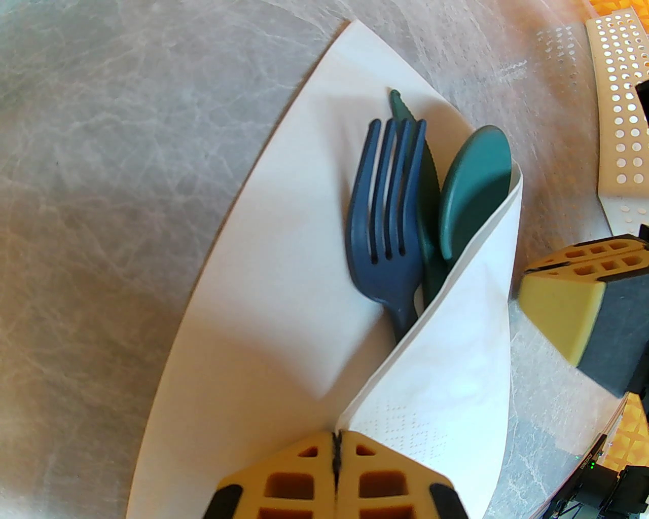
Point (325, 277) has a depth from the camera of 8.7 centimeters.
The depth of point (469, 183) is 8.7 centimeters.
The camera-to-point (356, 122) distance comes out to 8.6 centimeters.
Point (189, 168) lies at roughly 6.9 centimeters from the camera.
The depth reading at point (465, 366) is 10.4 centimeters.
